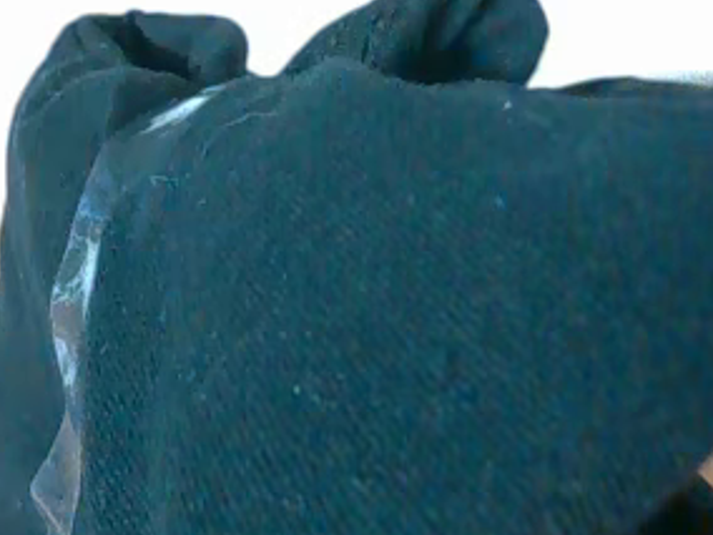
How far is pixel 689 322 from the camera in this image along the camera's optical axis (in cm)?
6.4

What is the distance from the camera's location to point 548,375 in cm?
6.3

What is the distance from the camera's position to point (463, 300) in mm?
68

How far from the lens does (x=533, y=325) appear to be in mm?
65

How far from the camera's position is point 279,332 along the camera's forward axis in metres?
0.070

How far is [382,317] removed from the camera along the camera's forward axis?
2.69 inches

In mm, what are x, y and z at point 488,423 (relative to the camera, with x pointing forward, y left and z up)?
(62, -9, -12)

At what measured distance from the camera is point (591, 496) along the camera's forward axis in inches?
2.34

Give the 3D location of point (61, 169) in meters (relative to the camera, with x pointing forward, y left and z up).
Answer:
(0.120, 0.045, 0.015)

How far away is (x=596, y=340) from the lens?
6.4 cm

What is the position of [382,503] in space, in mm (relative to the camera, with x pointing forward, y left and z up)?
(60, -2, -17)

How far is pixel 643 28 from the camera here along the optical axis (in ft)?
1.395
